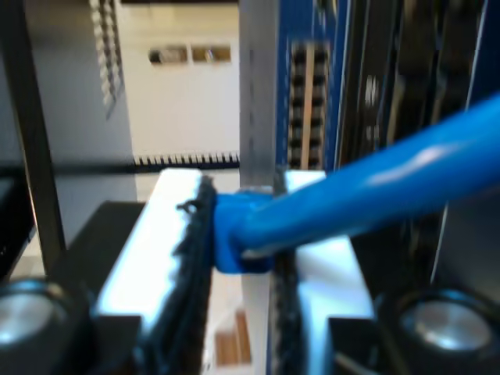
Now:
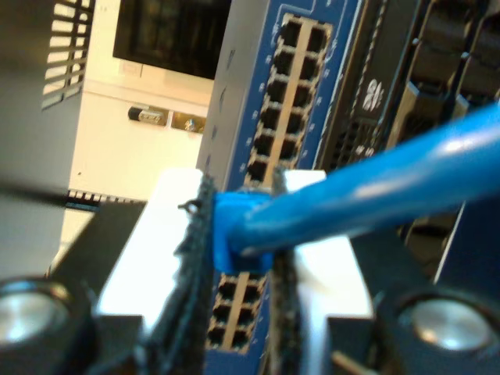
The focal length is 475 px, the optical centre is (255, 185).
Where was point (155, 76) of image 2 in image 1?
[165, 13]
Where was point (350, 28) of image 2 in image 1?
[345, 43]
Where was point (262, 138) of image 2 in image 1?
[293, 137]
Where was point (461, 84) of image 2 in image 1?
[438, 70]
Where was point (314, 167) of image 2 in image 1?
[336, 149]
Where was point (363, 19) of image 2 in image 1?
[353, 38]
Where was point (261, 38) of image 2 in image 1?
[279, 67]
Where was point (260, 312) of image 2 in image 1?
hidden
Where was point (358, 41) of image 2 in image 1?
[352, 55]
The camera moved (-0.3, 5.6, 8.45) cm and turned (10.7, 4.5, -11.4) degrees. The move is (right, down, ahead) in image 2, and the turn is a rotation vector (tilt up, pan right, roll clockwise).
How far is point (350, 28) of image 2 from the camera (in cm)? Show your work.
In image 1: (345, 43)
Lens distortion: small
Corrected for the turn = (345, 43) rotated by (-10.7, -4.5, 11.4) degrees = (321, 152)
Shift in y = 152 - 28 = 124 px
Pixels from centre = 152 - 185 = -33 px
Depth = (focal length * move down - pixels from centre * move ahead) / shift = (475 * 5.6 - (-33) * 8.45) / 124 = (2660 - (-278.85)) / 124 = 2938.85 / 124 = 23.7 cm
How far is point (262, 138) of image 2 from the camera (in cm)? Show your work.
In image 1: (293, 137)
Lens distortion: small
Corrected for the turn = (293, 137) rotated by (-10.7, -4.5, 11.4) degrees = (256, 230)
Shift in y = 230 - 138 = 92 px
Pixels from centre = 230 - 185 = 45 px
Depth = (focal length * move down - pixels from centre * move ahead) / shift = (475 * 5.6 - 45 * 8.45) / 92 = (2660 - 380.25) / 92 = 2279.75 / 92 = 24.8 cm
